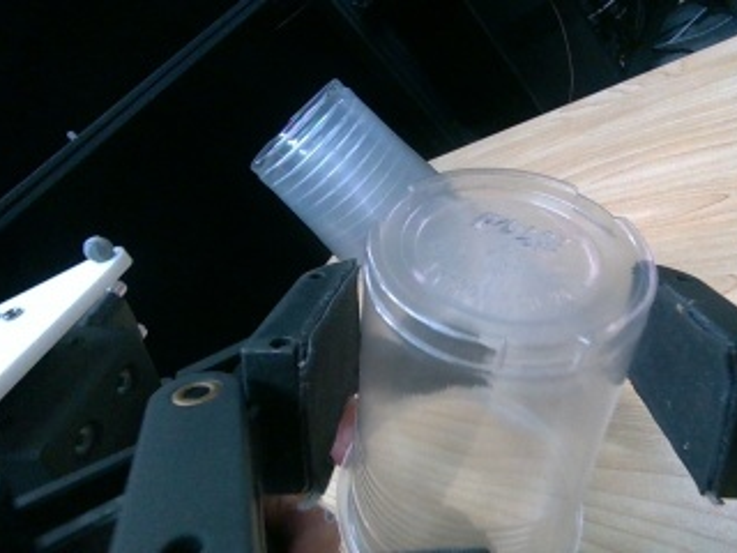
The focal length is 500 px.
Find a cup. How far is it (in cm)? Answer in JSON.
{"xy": [337, 167], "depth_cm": 18.7}
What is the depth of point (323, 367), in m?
0.080
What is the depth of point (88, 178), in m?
1.024
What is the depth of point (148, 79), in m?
1.075
